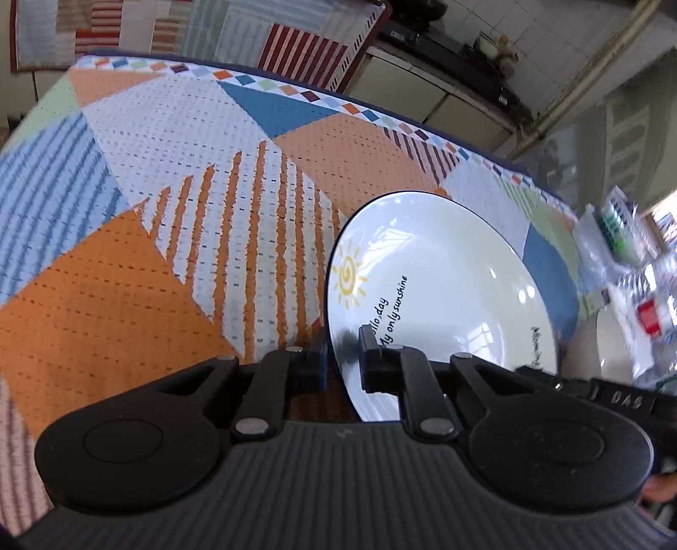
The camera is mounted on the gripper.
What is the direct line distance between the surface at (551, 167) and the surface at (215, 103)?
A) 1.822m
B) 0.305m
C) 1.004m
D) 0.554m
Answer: C
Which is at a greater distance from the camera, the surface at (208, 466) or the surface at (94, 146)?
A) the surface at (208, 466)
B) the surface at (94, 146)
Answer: B
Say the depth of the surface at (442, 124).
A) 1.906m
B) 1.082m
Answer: B
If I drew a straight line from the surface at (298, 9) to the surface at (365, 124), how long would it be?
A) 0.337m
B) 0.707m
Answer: B
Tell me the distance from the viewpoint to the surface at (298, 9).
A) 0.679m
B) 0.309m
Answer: A
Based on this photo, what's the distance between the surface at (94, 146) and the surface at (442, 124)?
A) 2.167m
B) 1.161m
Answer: B
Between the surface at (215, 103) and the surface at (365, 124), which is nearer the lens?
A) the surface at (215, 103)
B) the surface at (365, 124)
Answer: A
